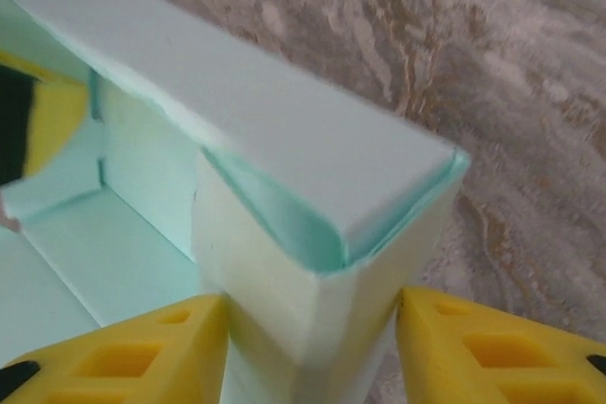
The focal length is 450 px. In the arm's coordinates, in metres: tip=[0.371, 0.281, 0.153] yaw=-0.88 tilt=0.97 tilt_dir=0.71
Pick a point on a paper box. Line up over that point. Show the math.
Paper box: at (218, 171)
Going straight down, the gripper lands at: (310, 312)
Error right in the picture ≈ -0.015 m
Error up in the picture ≈ 0.020 m
Picture right, in the arm's axes = (cos(yaw), sin(yaw)) = (cos(-0.88), sin(-0.88)) = (0.637, -0.771)
Picture up, in the arm's axes = (-sin(yaw), cos(yaw)) = (0.771, 0.637)
Move = error right * picture right + error up * picture up = -0.015 * (0.637, -0.771) + 0.020 * (0.771, 0.637) = (0.006, 0.024) m
Target = tip + move = (0.371, 0.281) + (0.006, 0.024) = (0.377, 0.305) m
Distance to move = sqrt(0.006^2 + 0.024^2) = 0.025 m
Lined up already (within 0.02 m)? 0.025 >= 0.02, so no
